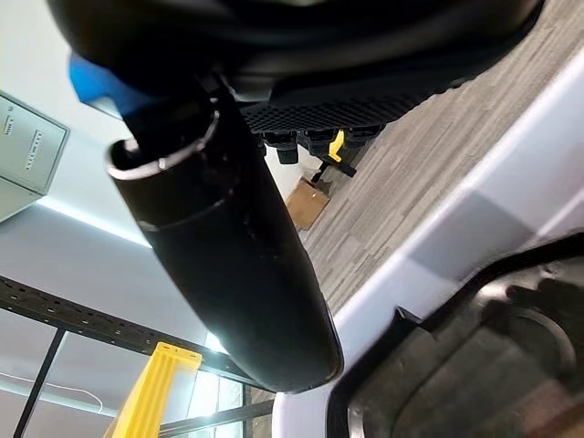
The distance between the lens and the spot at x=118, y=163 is 0.05 meters.
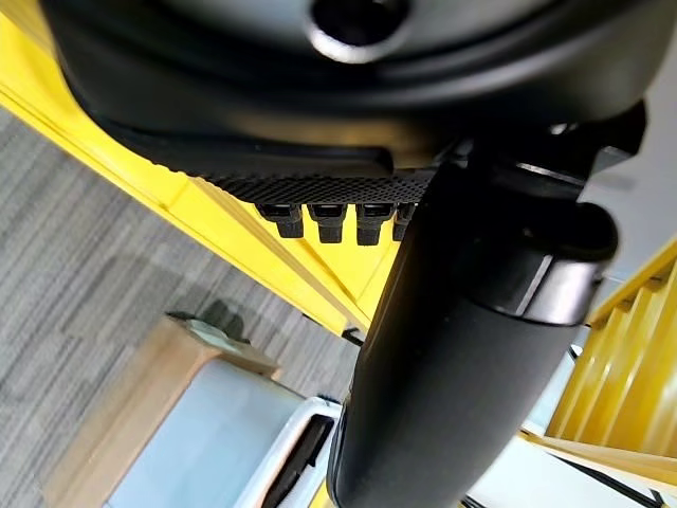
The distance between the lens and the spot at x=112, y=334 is 0.75 meters.
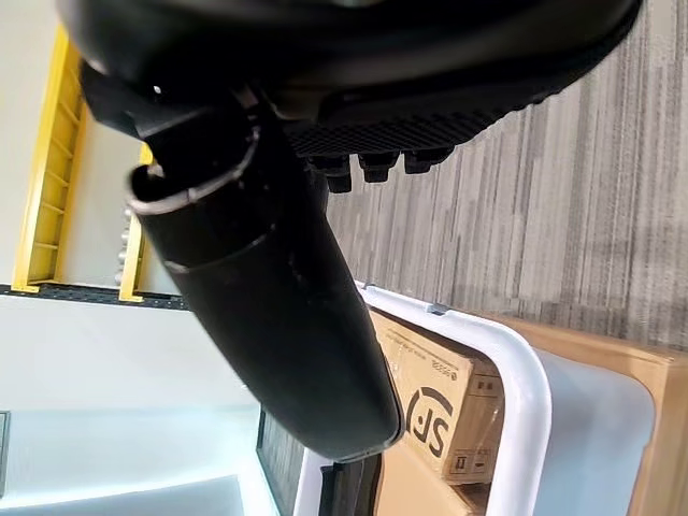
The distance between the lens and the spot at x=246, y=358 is 0.06 meters.
